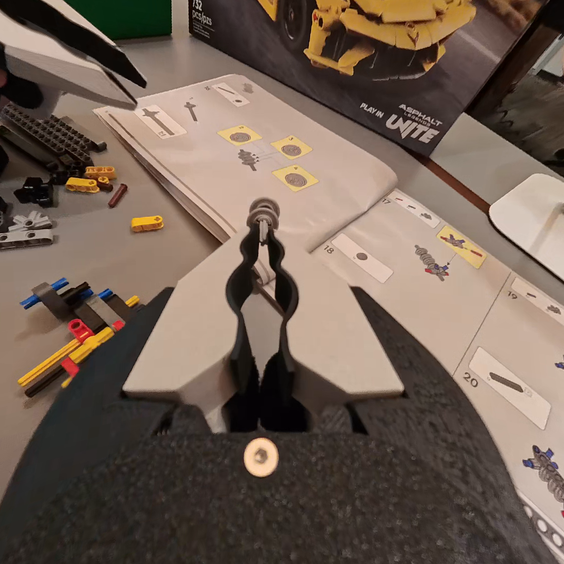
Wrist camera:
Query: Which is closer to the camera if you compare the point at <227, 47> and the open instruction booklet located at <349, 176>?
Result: open instruction booklet located at <349, 176>
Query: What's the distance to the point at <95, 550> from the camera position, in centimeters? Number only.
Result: 4.1
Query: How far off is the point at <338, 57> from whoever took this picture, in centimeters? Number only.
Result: 31.3
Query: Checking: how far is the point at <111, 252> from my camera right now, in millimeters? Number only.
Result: 201
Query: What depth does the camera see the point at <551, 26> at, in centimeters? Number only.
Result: 104.0
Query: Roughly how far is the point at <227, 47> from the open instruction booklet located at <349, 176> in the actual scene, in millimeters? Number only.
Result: 280
